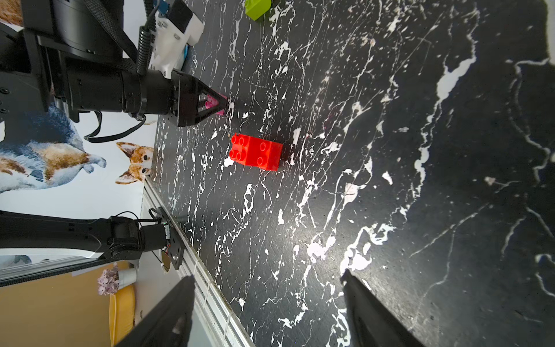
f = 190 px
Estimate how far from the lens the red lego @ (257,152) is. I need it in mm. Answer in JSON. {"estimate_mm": 229}
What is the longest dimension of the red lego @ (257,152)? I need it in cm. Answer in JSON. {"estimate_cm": 6.0}
